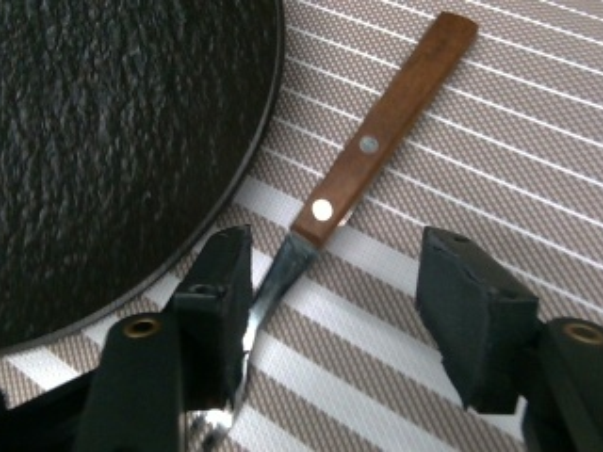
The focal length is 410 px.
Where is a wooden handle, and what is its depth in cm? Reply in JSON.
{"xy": [447, 40], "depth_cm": 14.5}
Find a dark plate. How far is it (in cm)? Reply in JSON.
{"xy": [83, 108], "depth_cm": 16.3}
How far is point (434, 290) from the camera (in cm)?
9.1
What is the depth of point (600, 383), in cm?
5.5
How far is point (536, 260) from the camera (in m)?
0.132
